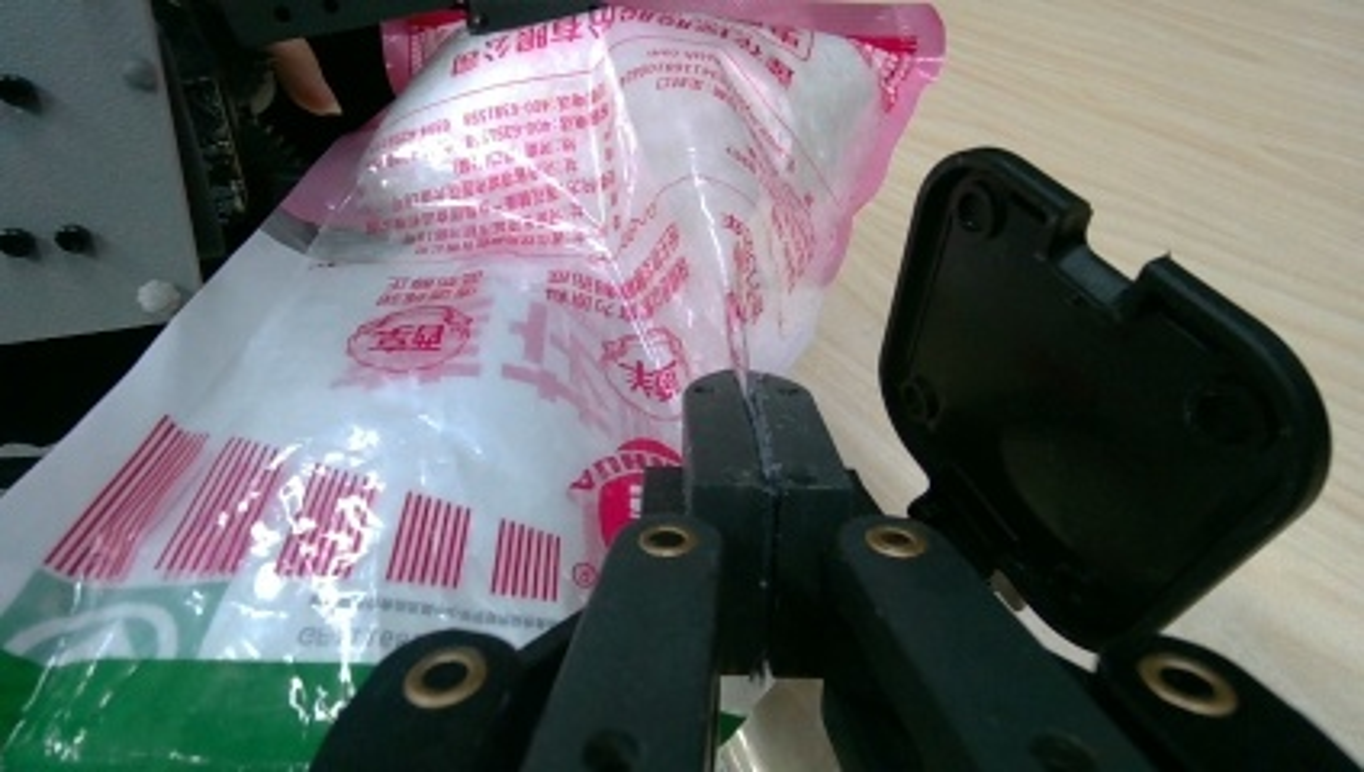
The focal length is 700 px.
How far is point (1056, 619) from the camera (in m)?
0.130
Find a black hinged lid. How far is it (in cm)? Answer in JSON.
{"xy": [1105, 410], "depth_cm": 10.4}
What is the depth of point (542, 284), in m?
0.141
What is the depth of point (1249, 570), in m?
0.209
